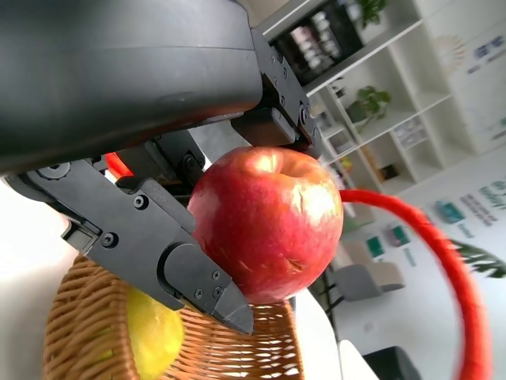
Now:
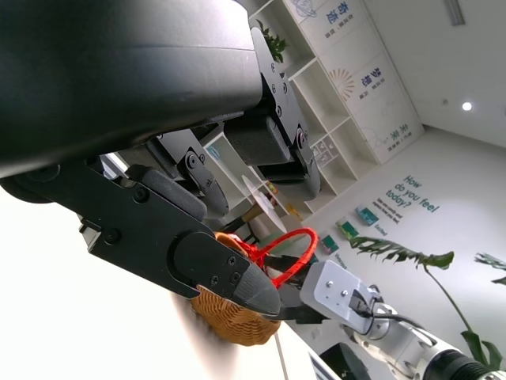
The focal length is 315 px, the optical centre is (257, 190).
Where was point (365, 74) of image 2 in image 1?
[482, 42]
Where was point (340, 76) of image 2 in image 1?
[448, 44]
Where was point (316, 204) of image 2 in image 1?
[391, 189]
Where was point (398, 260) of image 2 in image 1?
[493, 275]
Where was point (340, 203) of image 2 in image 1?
[419, 193]
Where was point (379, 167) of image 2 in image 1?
[475, 157]
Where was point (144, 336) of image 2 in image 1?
out of view
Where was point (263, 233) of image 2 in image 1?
hidden
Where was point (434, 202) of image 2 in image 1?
out of view
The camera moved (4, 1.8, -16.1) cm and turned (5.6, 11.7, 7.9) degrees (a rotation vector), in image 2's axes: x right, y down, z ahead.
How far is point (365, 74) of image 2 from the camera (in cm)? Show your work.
Same point in image 1: (482, 42)
Lens distortion: small
Without the rotation = (482, 42) rotated by (-5.6, -11.7, -7.9) degrees = (373, 70)
Disparity in x = 373 - 365 = 8 px, too small to triangulate
Estimated depth ≈ 337.3 cm
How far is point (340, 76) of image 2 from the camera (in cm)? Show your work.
Same point in image 1: (448, 44)
Lens distortion: small
Without the rotation = (448, 44) rotated by (-5.6, -11.7, -7.9) degrees = (347, 73)
Disparity in x = 347 - 340 = 7 px, too small to triangulate
Estimated depth ≈ 332.7 cm
